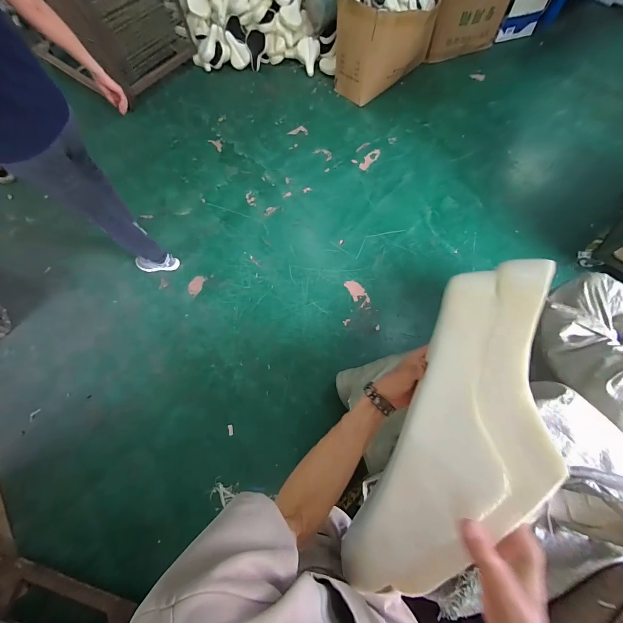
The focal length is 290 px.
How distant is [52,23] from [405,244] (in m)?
1.731

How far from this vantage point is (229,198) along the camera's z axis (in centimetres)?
201.0

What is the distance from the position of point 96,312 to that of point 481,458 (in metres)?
2.013

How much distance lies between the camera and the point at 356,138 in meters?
2.148

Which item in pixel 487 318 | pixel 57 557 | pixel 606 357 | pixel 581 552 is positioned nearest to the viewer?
pixel 487 318

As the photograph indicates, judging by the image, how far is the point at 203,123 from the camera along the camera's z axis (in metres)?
2.263

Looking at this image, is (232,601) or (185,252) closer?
(232,601)

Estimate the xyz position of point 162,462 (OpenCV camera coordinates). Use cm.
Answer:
(-74.4, 75.0, 145.8)

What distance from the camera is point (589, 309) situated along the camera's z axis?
1085 mm

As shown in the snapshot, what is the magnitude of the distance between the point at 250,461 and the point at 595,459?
4.205 feet

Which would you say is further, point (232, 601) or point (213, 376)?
point (213, 376)

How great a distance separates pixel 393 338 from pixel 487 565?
130.5 cm

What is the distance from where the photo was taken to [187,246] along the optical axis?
188.2 cm

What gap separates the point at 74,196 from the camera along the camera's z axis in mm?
1273

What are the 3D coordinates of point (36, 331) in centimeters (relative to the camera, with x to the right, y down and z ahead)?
(-160.9, 11.8, 171.2)

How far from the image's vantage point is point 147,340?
1667 mm

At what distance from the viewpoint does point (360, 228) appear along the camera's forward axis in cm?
189.2

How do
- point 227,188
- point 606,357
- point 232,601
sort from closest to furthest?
point 232,601
point 606,357
point 227,188

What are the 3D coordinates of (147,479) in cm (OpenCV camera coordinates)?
(-80.2, 82.4, 143.7)

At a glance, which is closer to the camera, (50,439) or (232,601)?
(232,601)

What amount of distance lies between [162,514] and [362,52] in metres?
3.062

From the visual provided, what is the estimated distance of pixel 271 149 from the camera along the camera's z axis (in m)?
2.166

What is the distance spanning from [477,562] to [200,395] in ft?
4.832
